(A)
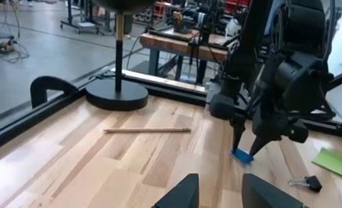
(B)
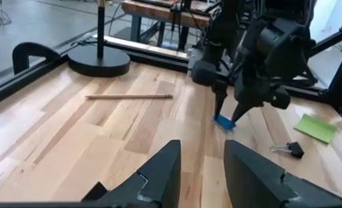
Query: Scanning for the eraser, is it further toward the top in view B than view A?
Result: yes
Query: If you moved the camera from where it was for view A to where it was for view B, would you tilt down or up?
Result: down
